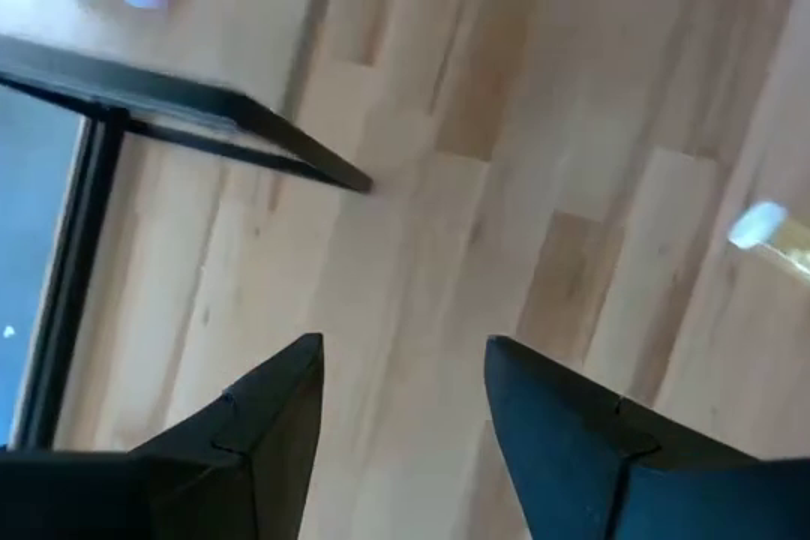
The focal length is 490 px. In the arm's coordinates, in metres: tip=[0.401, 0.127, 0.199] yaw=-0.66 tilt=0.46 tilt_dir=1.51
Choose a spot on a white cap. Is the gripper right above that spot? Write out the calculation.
White cap: pixel (753, 230)
Going straight down, the gripper lands at: (475, 312)
Error right in the image ≈ 0.153 m
Error up in the image ≈ 0.046 m
Image right, in the arm's axes = (cos(yaw), sin(yaw)) = (cos(-0.66), sin(-0.66)) = (0.790, -0.613)
Image up, in the arm's axes = (-sin(yaw), cos(yaw)) = (0.613, 0.790)
Move = error right × image right + error up × image up = 0.153 × (0.790, -0.613) + 0.046 × (0.613, 0.790) = (0.149, -0.057) m
Target = tip + move = (0.401, 0.127) + (0.149, -0.057) = (0.550, 0.070) m
Length of the move = √(0.149² + (-0.057)²) = 0.160 m
Lined up (within 0.02 m)? 0.160 ≥ 0.02, so no
